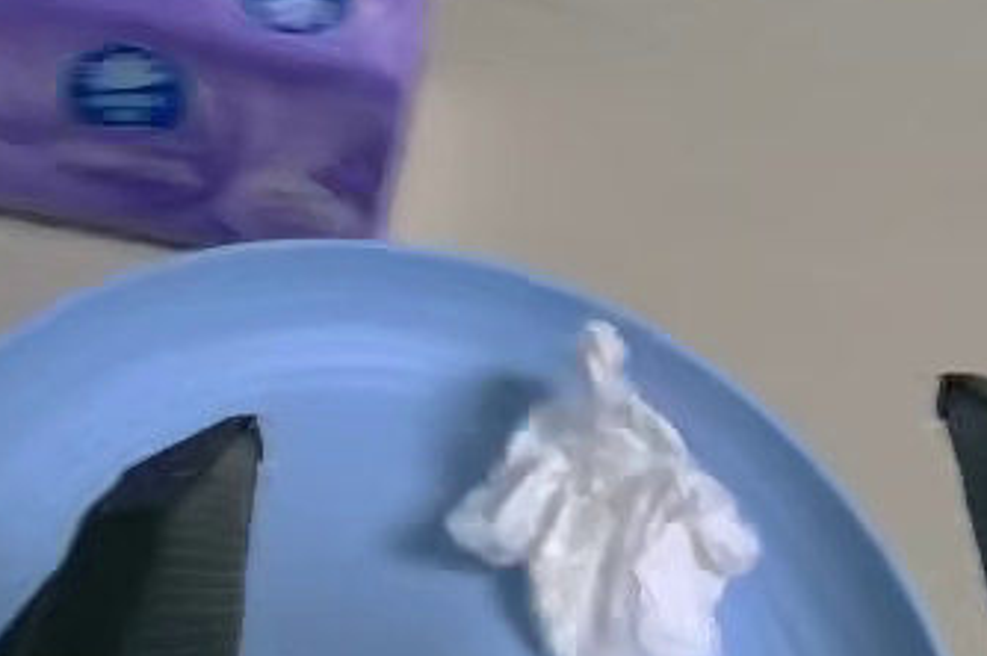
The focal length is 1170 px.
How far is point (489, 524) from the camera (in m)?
0.23
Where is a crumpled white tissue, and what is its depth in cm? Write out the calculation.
Pixel: (610, 530)
Edge pixels: (529, 596), (695, 459)
Size in the image = sqrt((695 - 529)^2 + (596 - 459)^2) = 215 px
Physical size: about 4.3 cm
Depth = focal length * physical size / size in the image = 1170 * 4.3 / 215 = 23.4 cm
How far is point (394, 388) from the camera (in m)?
0.25
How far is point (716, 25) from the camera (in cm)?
39.1
